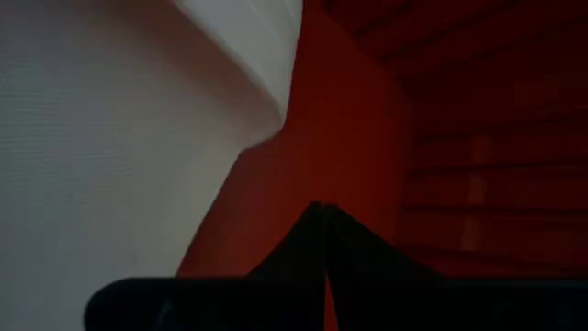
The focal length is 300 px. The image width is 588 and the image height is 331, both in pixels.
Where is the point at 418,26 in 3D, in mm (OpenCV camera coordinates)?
(85, -99, 205)

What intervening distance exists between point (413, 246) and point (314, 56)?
0.146m

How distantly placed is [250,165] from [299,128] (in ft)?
0.141

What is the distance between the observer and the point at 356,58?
0.226 meters

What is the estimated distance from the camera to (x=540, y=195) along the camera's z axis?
0.158 meters

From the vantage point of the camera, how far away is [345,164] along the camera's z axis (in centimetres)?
20.8

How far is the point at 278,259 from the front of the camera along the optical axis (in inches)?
2.55

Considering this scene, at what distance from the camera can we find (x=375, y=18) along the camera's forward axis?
212 mm

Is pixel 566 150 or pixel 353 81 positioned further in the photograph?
pixel 353 81

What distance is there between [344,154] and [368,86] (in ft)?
0.207

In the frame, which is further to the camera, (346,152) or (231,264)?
(346,152)

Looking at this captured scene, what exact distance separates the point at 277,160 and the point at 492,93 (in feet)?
0.492

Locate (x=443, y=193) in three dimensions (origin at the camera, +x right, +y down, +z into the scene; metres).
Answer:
(0.100, 0.017, 0.201)

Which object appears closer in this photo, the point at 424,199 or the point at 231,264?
the point at 231,264

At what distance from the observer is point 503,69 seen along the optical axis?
0.194m

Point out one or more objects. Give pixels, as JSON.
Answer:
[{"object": "pink slide", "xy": [111, 138]}]

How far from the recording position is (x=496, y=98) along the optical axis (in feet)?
0.632

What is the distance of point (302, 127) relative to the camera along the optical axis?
0.188 m
